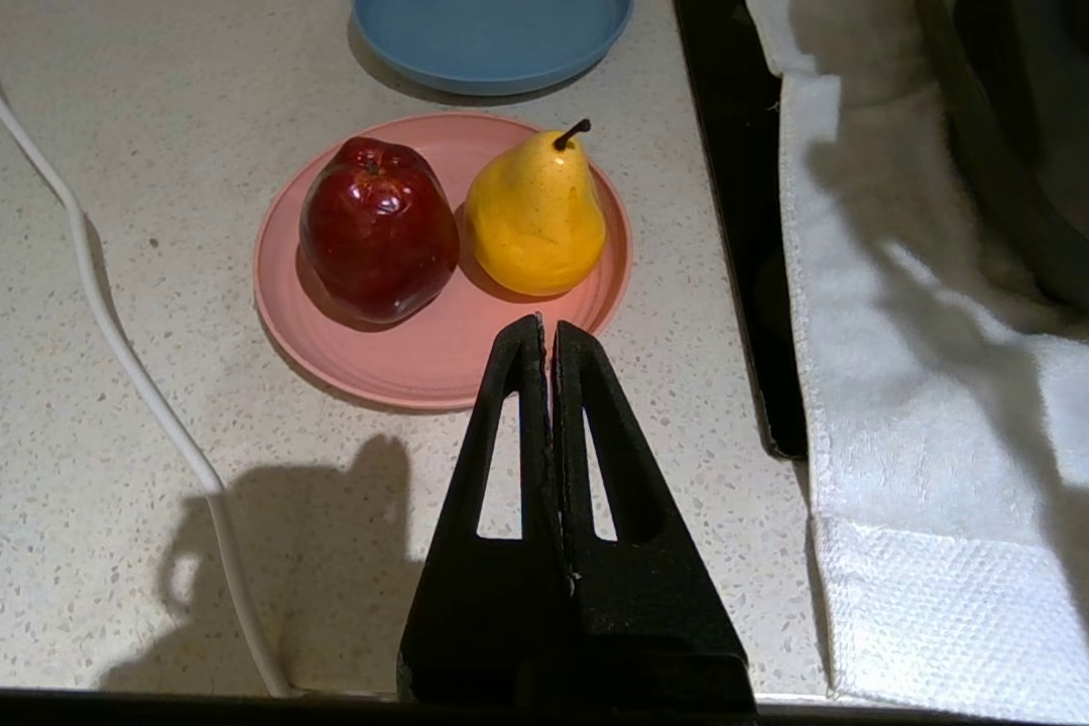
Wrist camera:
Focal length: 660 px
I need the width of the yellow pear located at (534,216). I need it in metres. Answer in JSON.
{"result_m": 0.068}
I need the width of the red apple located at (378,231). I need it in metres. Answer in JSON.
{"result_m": 0.071}
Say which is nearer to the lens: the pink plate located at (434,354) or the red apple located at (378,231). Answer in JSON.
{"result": "red apple"}
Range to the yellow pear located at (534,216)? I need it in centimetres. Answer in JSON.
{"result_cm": 31.2}
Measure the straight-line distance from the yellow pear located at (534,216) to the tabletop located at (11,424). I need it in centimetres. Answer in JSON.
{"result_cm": 27.8}
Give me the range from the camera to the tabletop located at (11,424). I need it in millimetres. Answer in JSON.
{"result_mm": 324}
